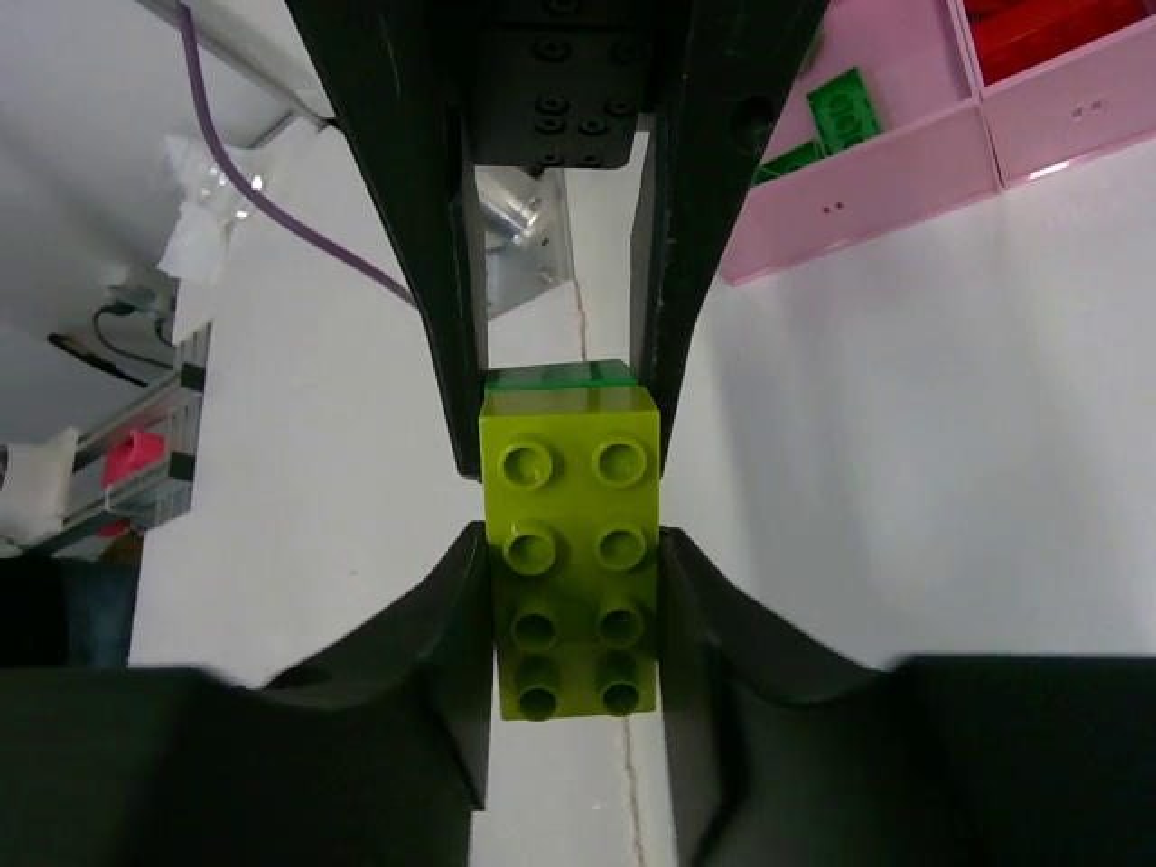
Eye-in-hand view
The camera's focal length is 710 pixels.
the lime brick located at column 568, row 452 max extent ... 64 millimeters
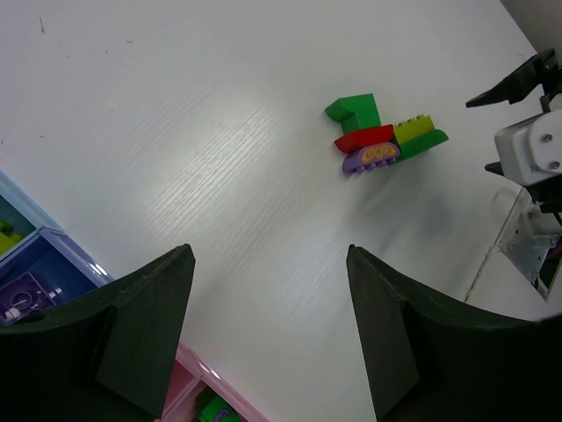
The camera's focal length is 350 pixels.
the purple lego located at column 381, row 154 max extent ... 67 millimeters
